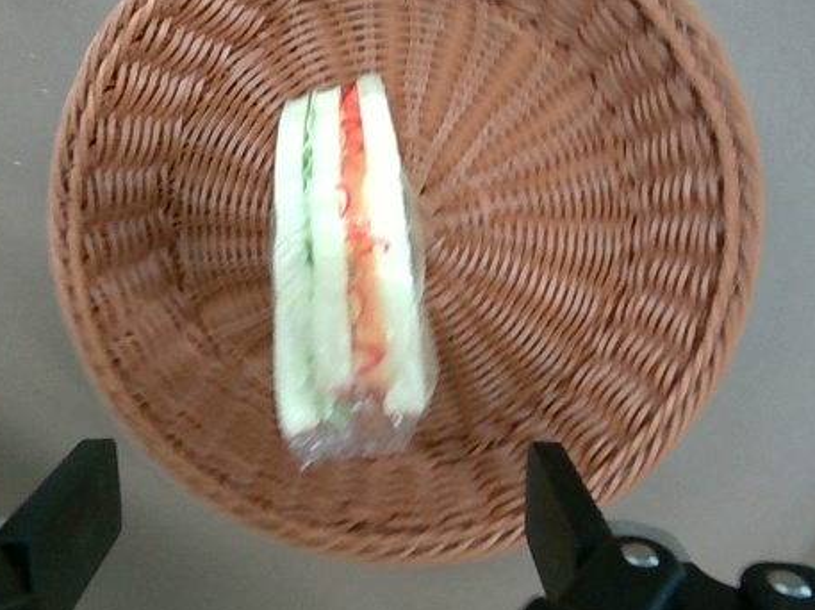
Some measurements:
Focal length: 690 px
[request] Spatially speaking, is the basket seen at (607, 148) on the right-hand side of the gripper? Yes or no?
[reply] yes
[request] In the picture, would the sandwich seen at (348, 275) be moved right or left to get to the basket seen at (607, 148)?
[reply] right
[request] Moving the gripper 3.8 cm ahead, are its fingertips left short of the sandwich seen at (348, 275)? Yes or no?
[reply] yes
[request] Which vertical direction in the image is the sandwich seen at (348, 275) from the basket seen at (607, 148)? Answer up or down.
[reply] down
